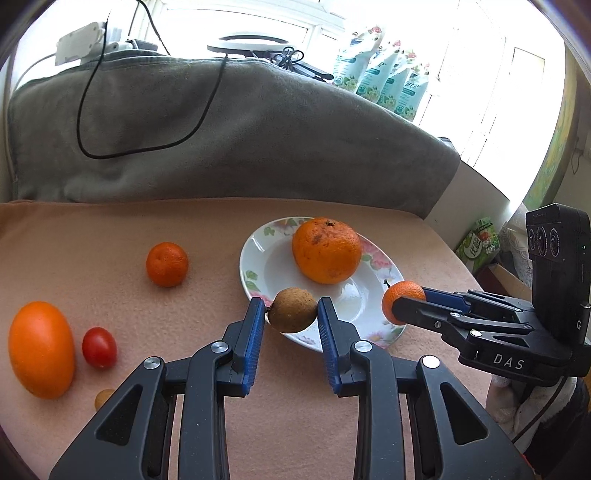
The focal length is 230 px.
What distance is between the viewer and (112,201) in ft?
0.717

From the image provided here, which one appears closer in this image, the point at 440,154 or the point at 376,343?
the point at 376,343

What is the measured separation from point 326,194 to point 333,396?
283 millimetres

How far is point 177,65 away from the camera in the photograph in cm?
16.1

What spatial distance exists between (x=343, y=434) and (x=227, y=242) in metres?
0.222

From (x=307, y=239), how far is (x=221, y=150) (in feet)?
0.451

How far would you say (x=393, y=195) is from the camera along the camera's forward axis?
0.399m

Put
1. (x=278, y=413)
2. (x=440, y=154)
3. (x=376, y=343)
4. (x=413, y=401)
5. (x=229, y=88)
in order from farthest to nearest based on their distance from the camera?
(x=440, y=154), (x=229, y=88), (x=376, y=343), (x=278, y=413), (x=413, y=401)

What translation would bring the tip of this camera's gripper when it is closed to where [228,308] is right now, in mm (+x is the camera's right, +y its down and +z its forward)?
(-55, 21, 60)

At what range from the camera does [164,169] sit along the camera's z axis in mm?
221

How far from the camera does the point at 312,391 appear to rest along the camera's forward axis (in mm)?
150

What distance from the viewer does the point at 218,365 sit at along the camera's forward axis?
0.233 feet

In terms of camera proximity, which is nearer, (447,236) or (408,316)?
(408,316)

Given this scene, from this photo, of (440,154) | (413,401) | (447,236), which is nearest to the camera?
(413,401)

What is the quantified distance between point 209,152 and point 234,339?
0.693ft

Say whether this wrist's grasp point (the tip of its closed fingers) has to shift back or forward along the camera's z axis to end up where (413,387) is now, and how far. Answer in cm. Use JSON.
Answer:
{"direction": "back", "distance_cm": 6.8}

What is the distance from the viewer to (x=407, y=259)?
32.6cm

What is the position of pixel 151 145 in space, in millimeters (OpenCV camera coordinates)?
(-159, -114, 204)

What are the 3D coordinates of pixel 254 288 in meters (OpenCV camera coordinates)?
(-0.031, 0.035, 0.183)

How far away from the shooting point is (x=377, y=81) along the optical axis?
1.279ft

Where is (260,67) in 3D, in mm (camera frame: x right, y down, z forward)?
(-35, -203, 198)

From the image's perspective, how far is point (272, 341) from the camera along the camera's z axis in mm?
178

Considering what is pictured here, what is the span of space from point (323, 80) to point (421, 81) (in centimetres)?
35.9

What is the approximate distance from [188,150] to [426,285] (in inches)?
14.32

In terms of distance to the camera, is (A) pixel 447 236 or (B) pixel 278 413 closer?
(B) pixel 278 413

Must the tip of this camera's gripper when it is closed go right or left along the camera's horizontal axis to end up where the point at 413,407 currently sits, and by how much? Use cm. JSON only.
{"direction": "right", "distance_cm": 4.4}

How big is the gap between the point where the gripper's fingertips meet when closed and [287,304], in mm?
14
